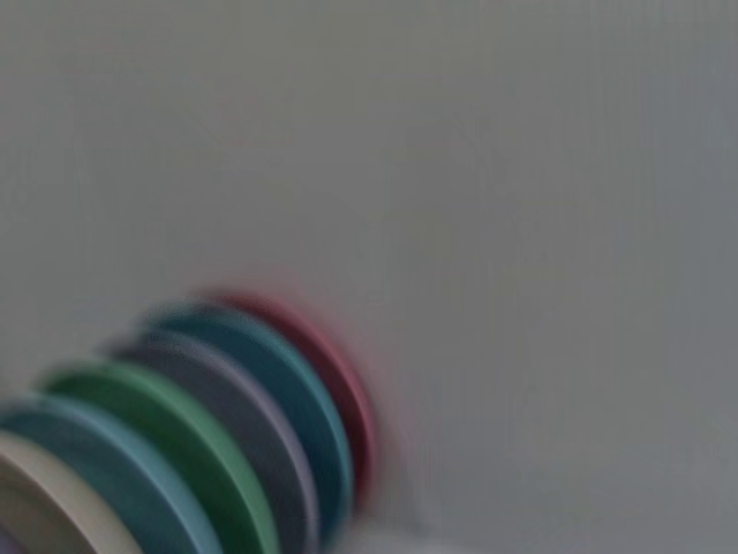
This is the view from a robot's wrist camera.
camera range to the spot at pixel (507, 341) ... 35cm
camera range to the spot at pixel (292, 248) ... 38cm
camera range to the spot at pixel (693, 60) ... 27cm
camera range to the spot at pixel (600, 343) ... 33cm
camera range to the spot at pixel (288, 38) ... 32cm
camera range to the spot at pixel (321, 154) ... 35cm
